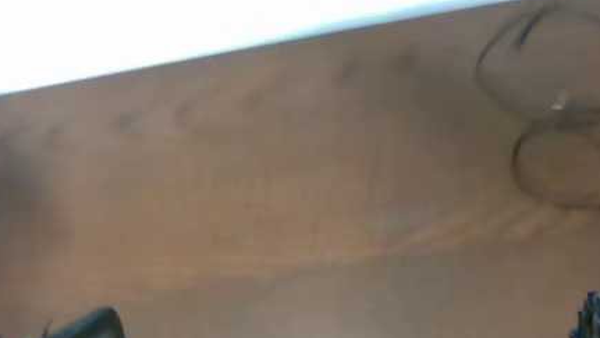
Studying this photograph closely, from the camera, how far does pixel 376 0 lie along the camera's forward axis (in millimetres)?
647

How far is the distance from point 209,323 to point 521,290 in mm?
362

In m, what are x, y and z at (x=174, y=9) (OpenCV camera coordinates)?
(-0.171, -0.221, 0.646)

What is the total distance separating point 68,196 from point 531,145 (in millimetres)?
623

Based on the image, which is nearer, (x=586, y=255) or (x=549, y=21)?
(x=586, y=255)

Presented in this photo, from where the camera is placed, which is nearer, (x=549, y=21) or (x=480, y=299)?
(x=480, y=299)

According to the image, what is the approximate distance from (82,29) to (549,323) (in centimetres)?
71.6

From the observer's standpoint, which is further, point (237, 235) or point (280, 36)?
point (280, 36)

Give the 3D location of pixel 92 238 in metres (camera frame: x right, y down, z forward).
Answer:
(-0.273, 0.093, 0.620)

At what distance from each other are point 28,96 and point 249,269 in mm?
472

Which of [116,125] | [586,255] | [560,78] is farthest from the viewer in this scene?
[116,125]

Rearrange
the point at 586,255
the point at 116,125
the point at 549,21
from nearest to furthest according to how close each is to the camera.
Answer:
the point at 586,255, the point at 549,21, the point at 116,125

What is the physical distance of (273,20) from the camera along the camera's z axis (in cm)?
67.3

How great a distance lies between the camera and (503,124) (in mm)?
560

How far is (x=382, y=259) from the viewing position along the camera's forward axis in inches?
20.72

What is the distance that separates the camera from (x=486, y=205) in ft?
1.722

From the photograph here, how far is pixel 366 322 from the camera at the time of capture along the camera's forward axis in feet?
1.649

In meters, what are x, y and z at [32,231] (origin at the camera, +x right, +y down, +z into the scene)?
(-0.363, 0.086, 0.644)

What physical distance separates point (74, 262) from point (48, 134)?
0.214 metres

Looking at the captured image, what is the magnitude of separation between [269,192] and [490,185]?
27.8 centimetres

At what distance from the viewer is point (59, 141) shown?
0.697 meters

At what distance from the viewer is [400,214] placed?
54.3 cm

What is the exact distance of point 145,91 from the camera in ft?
2.302
